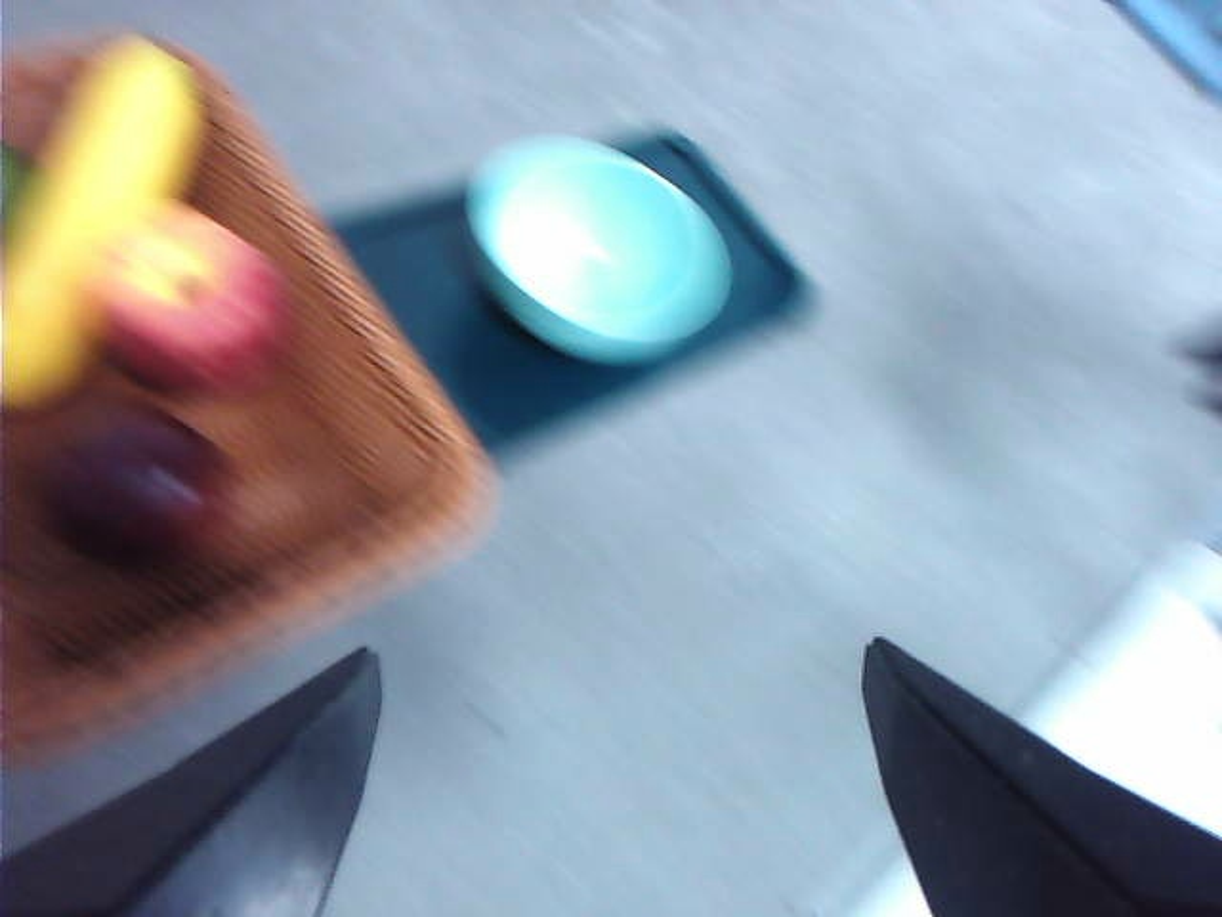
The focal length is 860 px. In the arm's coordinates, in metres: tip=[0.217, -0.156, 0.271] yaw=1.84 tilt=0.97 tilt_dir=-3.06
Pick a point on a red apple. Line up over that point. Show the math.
Red apple: pixel (188, 295)
Going straight down, the gripper lands at: (454, 904)
Gap right in the image ≈ -0.129 m
Gap up in the image ≈ 0.194 m
Image right, in the arm's axes = (cos(yaw), sin(yaw)) = (cos(1.84), sin(1.84)) = (-0.266, 0.964)
Image up, in the arm's axes = (-sin(yaw), cos(yaw)) = (-0.964, -0.266)
Move = gap right * image right + gap up * image up = -0.129 * (-0.266, 0.964) + 0.194 * (-0.964, -0.266) = (-0.153, -0.176) m
Target = tip + move = (0.217, -0.156) + (-0.153, -0.176) = (0.064, -0.332) m
Distance to move = sqrt((-0.153)^2 + (-0.176)^2) = 0.233 m
Lined up before the move (within 0.02 m)? 0.233 >= 0.02, so no
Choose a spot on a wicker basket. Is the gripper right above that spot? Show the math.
Wicker basket: pixel (358, 467)
Going straight down, the gripper lands at: (454, 904)
Gap right in the image ≈ -0.062 m
Gap up in the image ≈ 0.167 m
Image right, in the arm's axes = (cos(yaw), sin(yaw)) = (cos(1.84), sin(1.84)) = (-0.266, 0.964)
Image up, in the arm's axes = (-sin(yaw), cos(yaw)) = (-0.964, -0.266)
Move = gap right * image right + gap up * image up = -0.062 * (-0.266, 0.964) + 0.167 * (-0.964, -0.266) = (-0.144, -0.104) m
Target = tip + move = (0.217, -0.156) + (-0.144, -0.104) = (0.073, -0.260) m
Distance to move = sqrt((-0.144)^2 + (-0.104)^2) = 0.178 m
Lined up (within 0.02 m)? 0.178 >= 0.02, so no
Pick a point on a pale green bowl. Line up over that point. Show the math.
Pale green bowl: pixel (600, 256)
Going straight down, the gripper lands at: (454, 904)
Gap right in the image ≈ 0.045 m
Gap up in the image ≈ 0.321 m
Image right, in the arm's axes = (cos(yaw), sin(yaw)) = (cos(1.84), sin(1.84)) = (-0.266, 0.964)
Image up, in the arm's axes = (-sin(yaw), cos(yaw)) = (-0.964, -0.266)
Move = gap right * image right + gap up * image up = 0.045 * (-0.266, 0.964) + 0.321 * (-0.964, -0.266) = (-0.321, -0.042) m
Target = tip + move = (0.217, -0.156) + (-0.321, -0.042) = (-0.104, -0.198) m
Distance to move = sqrt((-0.321)^2 + (-0.042)^2) = 0.324 m
Lined up before the move (within 0.02 m)? 0.324 >= 0.02, so no
